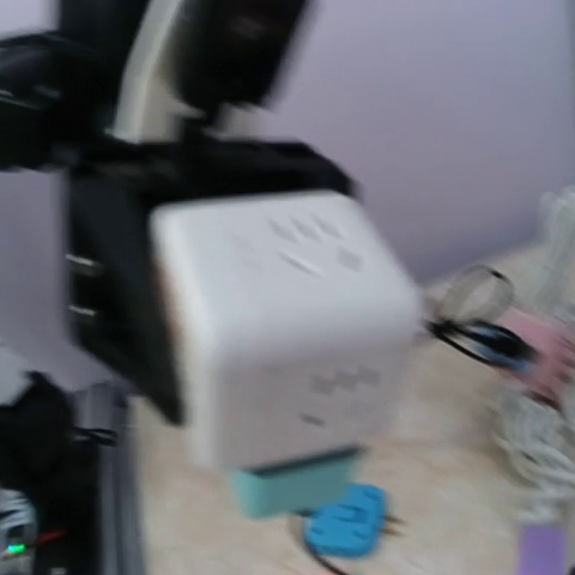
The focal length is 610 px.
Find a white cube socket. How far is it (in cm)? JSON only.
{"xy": [295, 310], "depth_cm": 13.7}
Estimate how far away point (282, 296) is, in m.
0.140
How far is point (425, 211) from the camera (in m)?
0.782
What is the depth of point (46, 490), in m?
0.520
